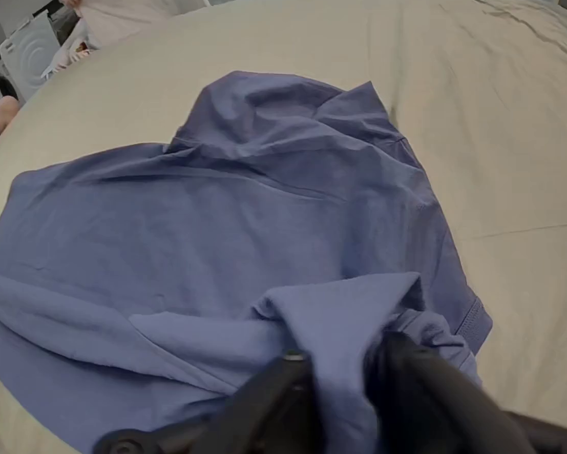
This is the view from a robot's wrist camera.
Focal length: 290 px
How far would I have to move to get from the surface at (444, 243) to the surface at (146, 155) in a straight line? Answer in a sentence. As the crow flies, the surface at (444, 243) to the surface at (146, 155) is 29.4 cm.
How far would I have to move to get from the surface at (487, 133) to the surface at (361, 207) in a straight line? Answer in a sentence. As the crow flies, the surface at (487, 133) to the surface at (361, 207) is 15.3 cm.
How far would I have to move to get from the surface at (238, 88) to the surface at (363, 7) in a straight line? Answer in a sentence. As the crow flies, the surface at (238, 88) to the surface at (363, 7) is 38.1 cm.
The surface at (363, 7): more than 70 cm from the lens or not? no
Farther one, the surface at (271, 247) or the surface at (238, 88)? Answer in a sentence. Looking at the surface at (271, 247) and the surface at (238, 88), the one further back is the surface at (238, 88).
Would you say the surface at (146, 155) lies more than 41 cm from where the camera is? no
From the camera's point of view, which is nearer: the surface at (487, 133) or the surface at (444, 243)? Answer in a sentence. The nearer to the camera, of the surface at (487, 133) and the surface at (444, 243), is the surface at (444, 243).
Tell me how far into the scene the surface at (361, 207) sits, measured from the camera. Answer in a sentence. The z-distance from the camera to the surface at (361, 207) is 18.6 cm.
